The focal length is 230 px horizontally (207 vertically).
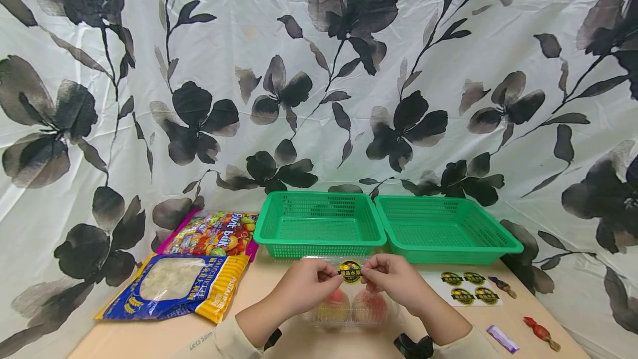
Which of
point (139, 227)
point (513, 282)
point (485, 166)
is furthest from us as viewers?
point (485, 166)

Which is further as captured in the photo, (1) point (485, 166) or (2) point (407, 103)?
(1) point (485, 166)

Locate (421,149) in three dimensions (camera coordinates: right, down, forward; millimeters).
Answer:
(306, -101, 705)

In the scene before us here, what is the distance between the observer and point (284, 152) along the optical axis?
0.688 metres

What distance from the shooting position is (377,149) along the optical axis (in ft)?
2.326

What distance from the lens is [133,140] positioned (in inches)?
19.11

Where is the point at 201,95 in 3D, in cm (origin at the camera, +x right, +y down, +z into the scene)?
(-30.2, -23.6, 59.1)

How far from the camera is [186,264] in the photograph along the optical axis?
1.916ft

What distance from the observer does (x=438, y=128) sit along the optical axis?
66.3 cm

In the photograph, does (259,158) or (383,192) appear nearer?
(259,158)

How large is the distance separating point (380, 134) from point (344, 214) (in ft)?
1.087

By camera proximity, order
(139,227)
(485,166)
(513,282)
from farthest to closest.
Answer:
(485,166)
(513,282)
(139,227)

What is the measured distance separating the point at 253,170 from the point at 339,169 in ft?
0.877

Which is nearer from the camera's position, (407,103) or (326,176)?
(407,103)

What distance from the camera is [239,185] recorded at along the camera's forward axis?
0.746m

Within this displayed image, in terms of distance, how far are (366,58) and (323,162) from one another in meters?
0.331

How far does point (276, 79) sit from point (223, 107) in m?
0.191

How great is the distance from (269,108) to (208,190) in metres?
0.383

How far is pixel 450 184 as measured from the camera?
79.0 cm

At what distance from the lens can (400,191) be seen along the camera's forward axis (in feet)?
2.637

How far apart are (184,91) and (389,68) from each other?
19.80 inches

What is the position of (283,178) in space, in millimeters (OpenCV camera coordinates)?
(-119, -5, 753)

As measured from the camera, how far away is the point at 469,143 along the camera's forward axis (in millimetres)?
690
